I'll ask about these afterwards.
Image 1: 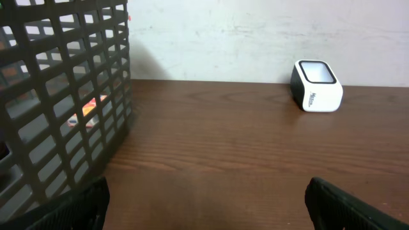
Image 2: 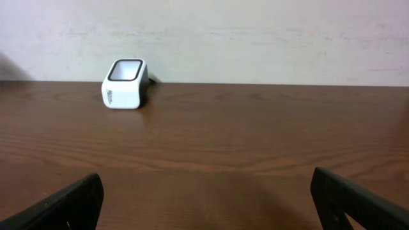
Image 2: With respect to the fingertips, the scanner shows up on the left side of the frame.
